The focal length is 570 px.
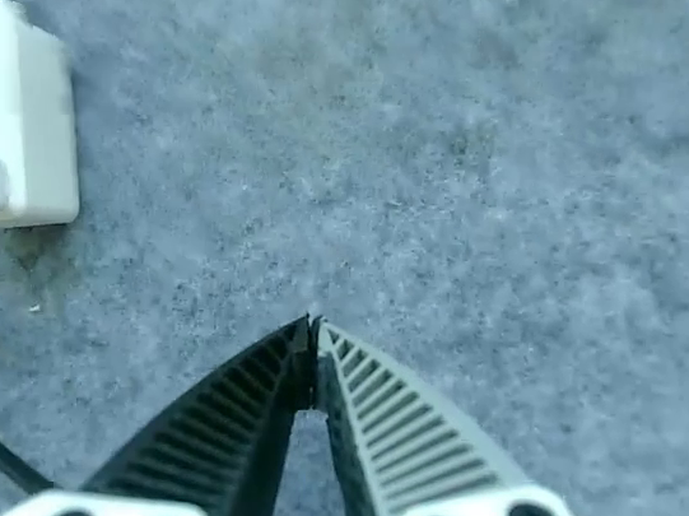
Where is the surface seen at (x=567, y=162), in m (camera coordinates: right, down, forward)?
(0.044, -0.019, 0.115)

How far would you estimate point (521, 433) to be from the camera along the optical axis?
11.7 centimetres

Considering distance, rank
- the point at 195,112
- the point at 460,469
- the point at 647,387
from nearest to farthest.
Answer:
the point at 460,469
the point at 647,387
the point at 195,112

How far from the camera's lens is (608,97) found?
0.11 meters

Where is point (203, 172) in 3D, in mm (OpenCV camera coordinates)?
(-33, -20, 135)

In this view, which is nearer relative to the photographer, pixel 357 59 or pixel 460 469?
pixel 460 469

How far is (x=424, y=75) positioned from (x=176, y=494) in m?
0.09

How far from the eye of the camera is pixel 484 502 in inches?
2.95

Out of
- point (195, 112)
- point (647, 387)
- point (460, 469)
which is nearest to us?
point (460, 469)

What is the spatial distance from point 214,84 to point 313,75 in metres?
0.02

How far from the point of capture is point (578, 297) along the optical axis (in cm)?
11.5

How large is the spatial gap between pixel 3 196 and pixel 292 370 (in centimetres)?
7.5

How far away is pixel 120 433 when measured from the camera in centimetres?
14.1

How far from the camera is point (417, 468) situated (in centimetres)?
8.7

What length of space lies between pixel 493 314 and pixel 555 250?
0.70 inches

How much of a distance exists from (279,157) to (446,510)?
8.4cm

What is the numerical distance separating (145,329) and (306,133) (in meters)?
0.06

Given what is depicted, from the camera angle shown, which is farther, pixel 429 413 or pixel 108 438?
pixel 108 438

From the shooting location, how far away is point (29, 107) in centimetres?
13.1

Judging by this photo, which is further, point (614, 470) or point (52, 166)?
point (52, 166)

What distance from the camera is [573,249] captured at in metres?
0.12

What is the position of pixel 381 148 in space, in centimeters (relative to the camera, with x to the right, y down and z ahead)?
(0.8, -2.4, 12.5)

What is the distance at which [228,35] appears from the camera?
13.4 cm
